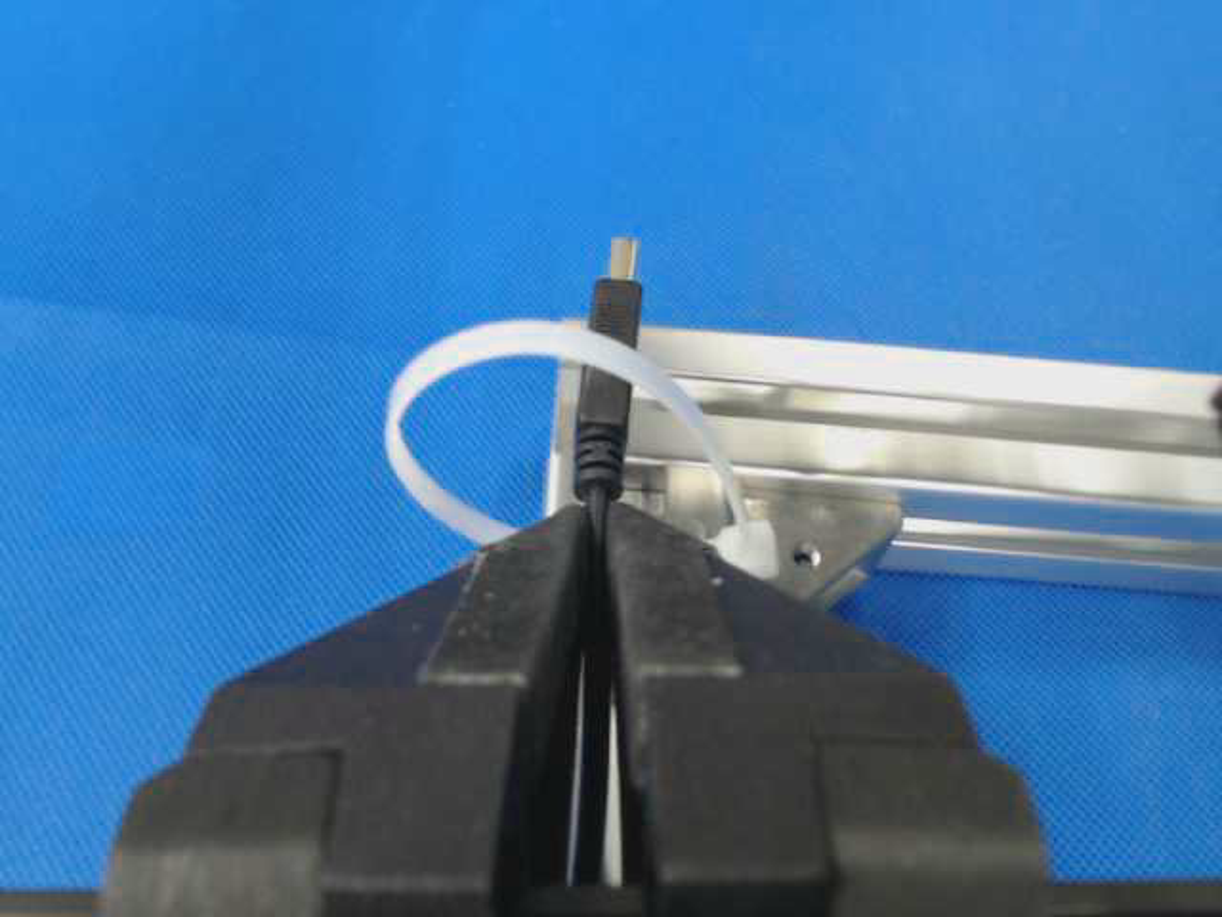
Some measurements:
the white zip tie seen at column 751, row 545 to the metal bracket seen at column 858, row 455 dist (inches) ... 1.3
